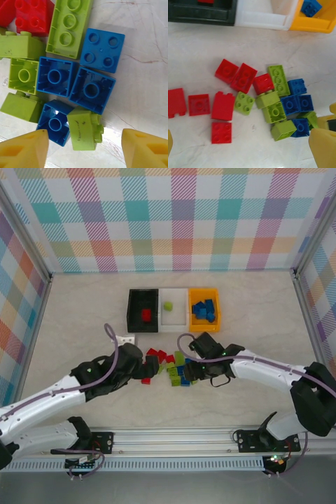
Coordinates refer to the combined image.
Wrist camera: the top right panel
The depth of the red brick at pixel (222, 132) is 20.9 cm.
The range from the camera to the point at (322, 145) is 8.4 cm.
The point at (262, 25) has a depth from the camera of 27.6 cm.
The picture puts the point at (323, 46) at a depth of 37.0 cm.
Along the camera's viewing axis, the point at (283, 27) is 29.6 cm out.
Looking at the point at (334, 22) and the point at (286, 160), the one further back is the point at (334, 22).
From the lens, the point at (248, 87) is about 24.1 cm away.
